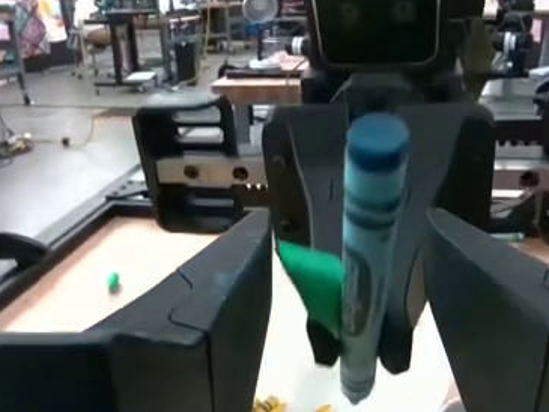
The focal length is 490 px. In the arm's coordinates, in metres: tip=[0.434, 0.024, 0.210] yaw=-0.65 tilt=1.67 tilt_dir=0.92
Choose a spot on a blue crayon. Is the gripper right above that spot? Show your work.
Blue crayon: at (379, 137)
Going straight down, the gripper lands at: (349, 373)
Error right in the picture ≈ 0.002 m
Error up in the picture ≈ -0.027 m (measured parallel to the ground, though from here the point appears above the landing spot)
Picture right, in the arm's axes = (cos(yaw), sin(yaw)) = (cos(-0.65), sin(-0.65)) = (0.796, -0.605)
Picture up, in the arm's axes = (-sin(yaw), cos(yaw)) = (0.605, 0.796)
Move = error right · picture right + error up · picture up = 0.002 · (0.796, -0.605) + (-0.027) · (0.605, 0.796) = (-0.015, -0.023) m
Target = tip + move = (0.434, 0.024) + (-0.015, -0.023) = (0.419, 0.001) m
Distance to move = √((-0.015)² + (-0.023)²) = 0.027 m
Lined up (within 0.02 m)? 0.027 ≥ 0.02, so no
